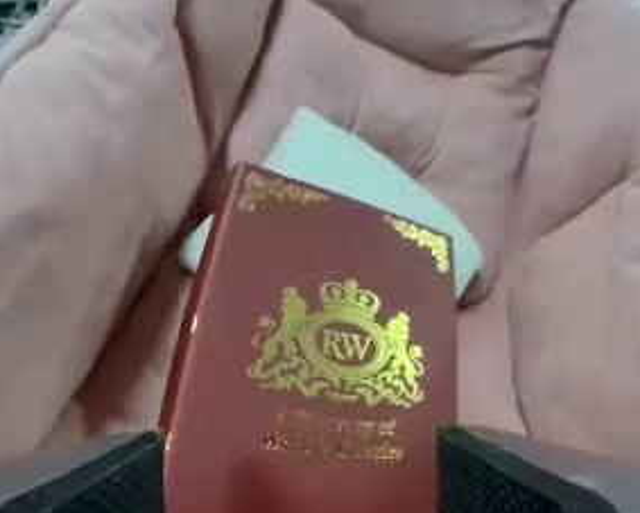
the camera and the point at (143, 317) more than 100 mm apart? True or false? true
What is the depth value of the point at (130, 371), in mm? 200
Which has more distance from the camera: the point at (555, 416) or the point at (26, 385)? point at (555, 416)
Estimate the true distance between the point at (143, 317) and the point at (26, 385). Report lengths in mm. 104
